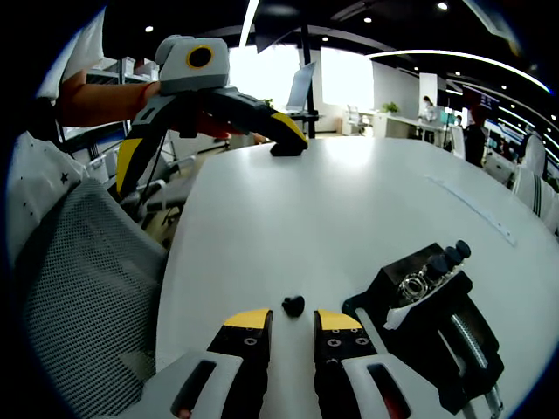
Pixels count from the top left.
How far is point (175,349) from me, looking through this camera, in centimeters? Estimated at 11.5 cm.
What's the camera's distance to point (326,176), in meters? About 0.372 m from the camera.
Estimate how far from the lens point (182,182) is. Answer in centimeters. Close to 132.2 cm.
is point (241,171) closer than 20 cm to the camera nope
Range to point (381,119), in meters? About 3.101 m from the camera.
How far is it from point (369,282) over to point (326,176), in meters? ~0.258 m
